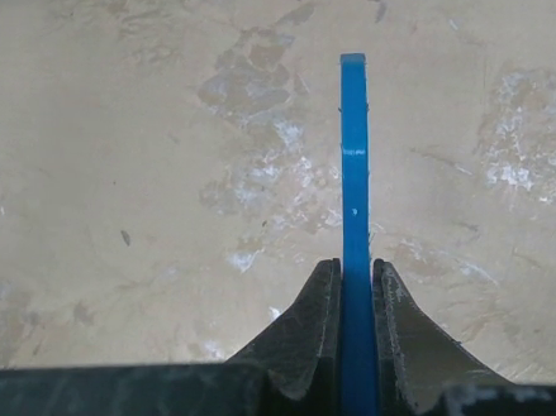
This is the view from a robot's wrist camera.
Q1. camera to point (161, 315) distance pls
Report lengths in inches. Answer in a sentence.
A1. The image puts point (161, 315) at a depth of 18 inches.

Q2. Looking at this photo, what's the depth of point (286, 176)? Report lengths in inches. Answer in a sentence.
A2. Point (286, 176) lies at roughly 16 inches from the camera.

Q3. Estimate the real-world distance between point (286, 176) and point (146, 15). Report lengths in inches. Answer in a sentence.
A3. The segment joining point (286, 176) and point (146, 15) has a length of 8 inches.

